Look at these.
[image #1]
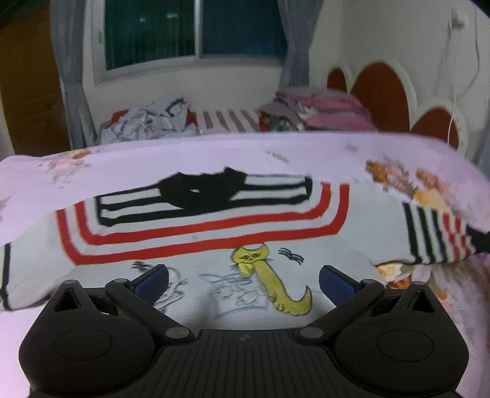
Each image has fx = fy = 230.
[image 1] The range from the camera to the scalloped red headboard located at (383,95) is 1.167 meters.
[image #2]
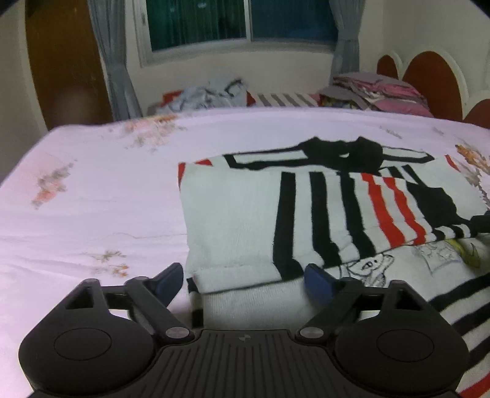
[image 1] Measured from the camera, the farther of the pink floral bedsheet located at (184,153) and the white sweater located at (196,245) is the pink floral bedsheet.
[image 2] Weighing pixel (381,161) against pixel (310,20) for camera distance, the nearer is pixel (381,161).
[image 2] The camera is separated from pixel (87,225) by 0.239 meters.
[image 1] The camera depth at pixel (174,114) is 1.375 meters.
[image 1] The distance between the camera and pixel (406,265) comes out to 0.273 meters.
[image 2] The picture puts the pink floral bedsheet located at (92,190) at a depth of 0.297 meters.
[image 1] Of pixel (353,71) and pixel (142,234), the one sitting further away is pixel (353,71).
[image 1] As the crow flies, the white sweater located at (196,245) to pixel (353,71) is 1.891 meters.
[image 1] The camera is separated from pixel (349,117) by 1.053 meters.
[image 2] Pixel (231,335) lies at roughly 0.060 meters from the camera.
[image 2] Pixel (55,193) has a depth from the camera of 0.293 meters.
